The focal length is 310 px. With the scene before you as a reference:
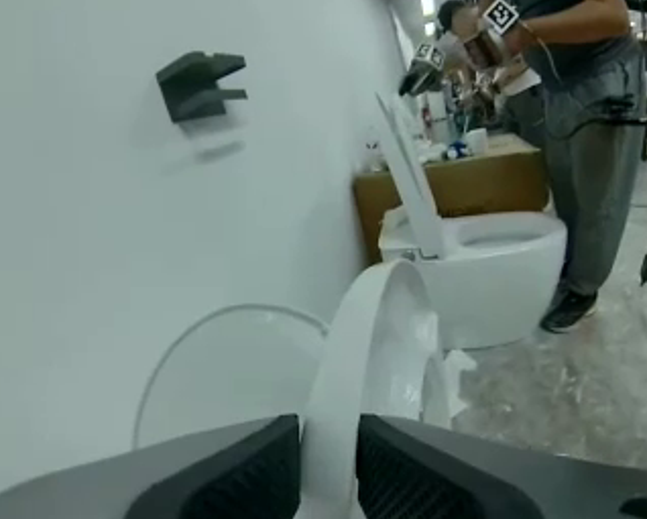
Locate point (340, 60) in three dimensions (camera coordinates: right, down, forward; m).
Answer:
(0.086, -1.005, 1.397)

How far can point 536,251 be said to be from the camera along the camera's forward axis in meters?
0.874

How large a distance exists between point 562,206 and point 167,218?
52.13 inches

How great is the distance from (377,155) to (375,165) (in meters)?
0.050

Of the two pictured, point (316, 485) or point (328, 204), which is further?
point (328, 204)

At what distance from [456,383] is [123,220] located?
3.537 feet

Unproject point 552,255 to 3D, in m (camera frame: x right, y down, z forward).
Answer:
(0.760, -0.018, 0.885)

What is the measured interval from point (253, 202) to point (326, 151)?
0.533 metres

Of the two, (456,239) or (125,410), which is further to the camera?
(456,239)

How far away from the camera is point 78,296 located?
33.8 cm

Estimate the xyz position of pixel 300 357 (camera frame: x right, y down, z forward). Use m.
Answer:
(-0.022, 0.093, 0.283)

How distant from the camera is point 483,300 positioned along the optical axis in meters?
0.974

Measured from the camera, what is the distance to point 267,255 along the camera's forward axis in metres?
0.736

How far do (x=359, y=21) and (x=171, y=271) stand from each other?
2274 mm

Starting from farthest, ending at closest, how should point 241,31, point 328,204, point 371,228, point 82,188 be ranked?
point 371,228
point 328,204
point 241,31
point 82,188

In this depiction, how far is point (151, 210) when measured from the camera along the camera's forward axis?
18.00 inches

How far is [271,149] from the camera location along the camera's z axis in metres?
0.790

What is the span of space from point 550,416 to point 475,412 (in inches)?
9.36

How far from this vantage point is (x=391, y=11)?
3700mm

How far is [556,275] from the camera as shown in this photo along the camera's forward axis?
940 mm

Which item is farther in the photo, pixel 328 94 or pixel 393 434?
pixel 328 94

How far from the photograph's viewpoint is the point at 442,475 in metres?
0.066

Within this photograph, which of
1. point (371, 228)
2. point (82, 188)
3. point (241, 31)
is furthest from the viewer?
point (371, 228)
